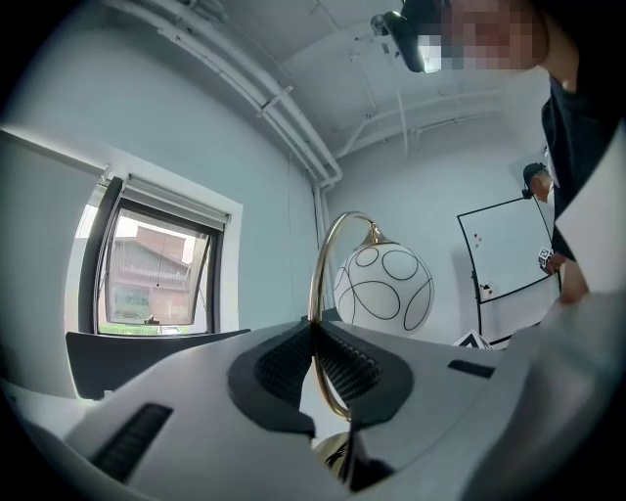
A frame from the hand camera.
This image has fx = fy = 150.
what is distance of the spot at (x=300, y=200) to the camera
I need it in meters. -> 1.688 m
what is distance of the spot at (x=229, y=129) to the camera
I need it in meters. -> 0.900 m
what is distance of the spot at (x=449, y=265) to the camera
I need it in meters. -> 1.355 m
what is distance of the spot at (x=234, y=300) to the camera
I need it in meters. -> 0.760 m
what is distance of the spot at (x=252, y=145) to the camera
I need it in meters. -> 1.123 m
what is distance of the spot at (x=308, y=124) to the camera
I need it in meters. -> 1.264 m
